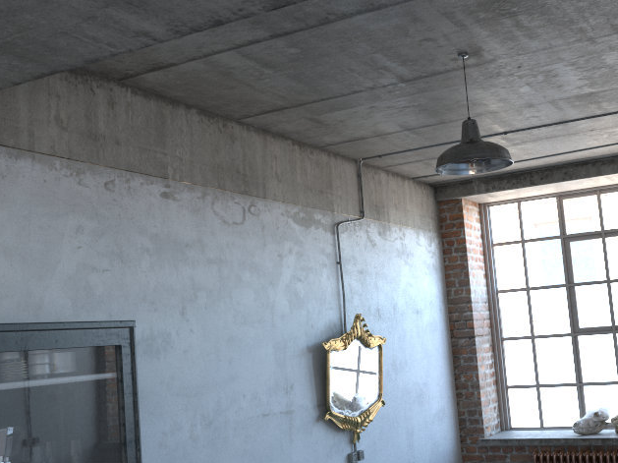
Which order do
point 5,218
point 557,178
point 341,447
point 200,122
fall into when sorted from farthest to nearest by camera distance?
point 557,178 > point 341,447 > point 200,122 > point 5,218

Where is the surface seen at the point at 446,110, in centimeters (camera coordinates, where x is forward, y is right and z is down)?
(713, 112, -98)

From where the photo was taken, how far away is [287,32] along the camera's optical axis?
16.6ft

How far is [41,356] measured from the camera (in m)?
4.06

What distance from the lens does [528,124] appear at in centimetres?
785

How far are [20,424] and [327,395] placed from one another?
391 cm

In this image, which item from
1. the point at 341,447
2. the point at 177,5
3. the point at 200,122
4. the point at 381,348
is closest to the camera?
the point at 177,5

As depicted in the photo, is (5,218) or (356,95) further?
(356,95)

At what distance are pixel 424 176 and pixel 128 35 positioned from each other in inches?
266

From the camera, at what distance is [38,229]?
4908 millimetres

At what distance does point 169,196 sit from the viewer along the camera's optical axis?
602 centimetres

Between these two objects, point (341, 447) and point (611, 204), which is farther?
point (611, 204)

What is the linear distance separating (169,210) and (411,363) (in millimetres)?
4272

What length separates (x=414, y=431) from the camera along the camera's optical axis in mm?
9234

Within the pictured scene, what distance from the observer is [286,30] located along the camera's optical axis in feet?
16.5

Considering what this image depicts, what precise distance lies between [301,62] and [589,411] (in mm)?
6352

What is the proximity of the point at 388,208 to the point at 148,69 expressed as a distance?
14.3 ft

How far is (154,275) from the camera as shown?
5761 millimetres

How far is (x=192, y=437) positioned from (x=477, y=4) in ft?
10.9

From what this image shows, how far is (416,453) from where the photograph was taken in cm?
920

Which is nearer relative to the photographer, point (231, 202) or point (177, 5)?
point (177, 5)

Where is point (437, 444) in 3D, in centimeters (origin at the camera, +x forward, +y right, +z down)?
(976, 144, 239)

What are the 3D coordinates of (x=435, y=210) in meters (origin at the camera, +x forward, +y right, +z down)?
(10.66, 1.54, -0.25)
